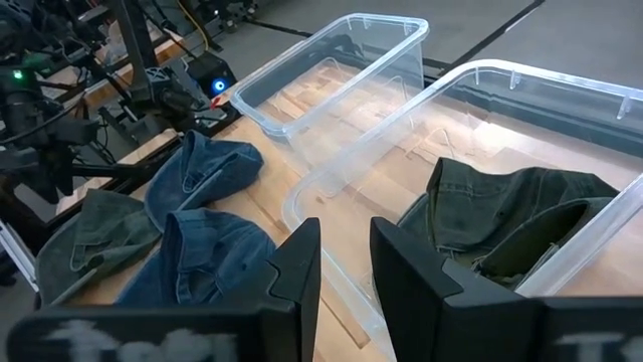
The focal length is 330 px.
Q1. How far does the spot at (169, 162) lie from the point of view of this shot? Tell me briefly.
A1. From the lens, the spot at (169, 162) is about 0.61 m away.

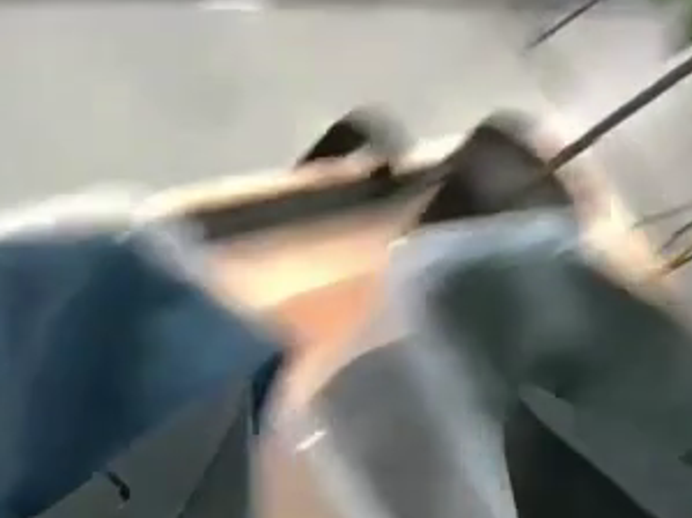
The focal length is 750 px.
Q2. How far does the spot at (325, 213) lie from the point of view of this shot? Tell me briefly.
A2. From the lens, the spot at (325, 213) is about 0.61 m away.

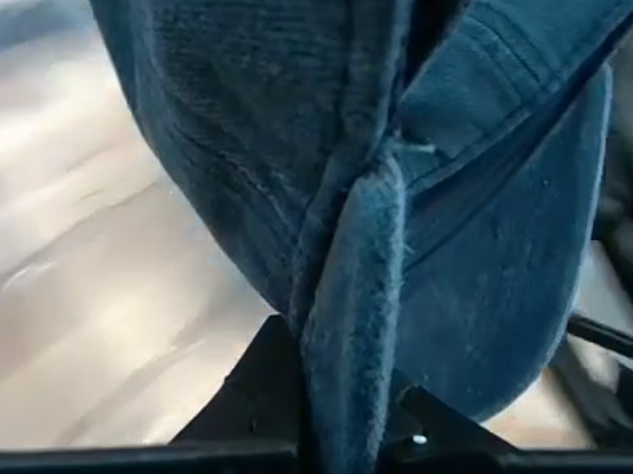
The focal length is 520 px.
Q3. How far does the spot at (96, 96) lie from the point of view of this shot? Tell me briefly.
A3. From the lens, the spot at (96, 96) is about 0.39 m away.

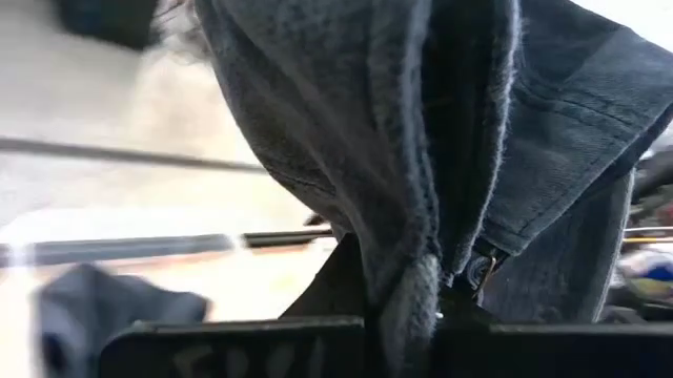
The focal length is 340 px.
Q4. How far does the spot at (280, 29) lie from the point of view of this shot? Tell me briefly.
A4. From the lens, the spot at (280, 29) is about 0.08 m away.

